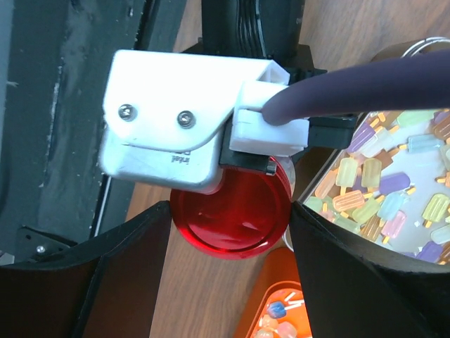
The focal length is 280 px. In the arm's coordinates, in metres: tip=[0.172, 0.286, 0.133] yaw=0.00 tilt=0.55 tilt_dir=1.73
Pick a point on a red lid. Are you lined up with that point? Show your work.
Red lid: at (233, 223)
Where the gripper would land: (228, 206)
Error right in the image ≈ 0.004 m
Error up in the image ≈ -0.004 m
Image right, in the arm's axes = (cos(yaw), sin(yaw)) = (cos(0.00), sin(0.00)) = (1.000, 0.000)
Image up, in the arm's axes = (-sin(yaw), cos(yaw)) = (0.000, 1.000)
Move = error right × image right + error up × image up = 0.004 × (1.000, 0.000) + (-0.004) × (0.000, 1.000) = (0.004, -0.004) m
Target = tip + move = (0.172, 0.286) + (0.004, -0.004) = (0.176, 0.282) m
Distance to move = √(0.004² + (-0.004)²) = 0.006 m
Lined up (within 0.02 m)? 0.006 < 0.02, so yes
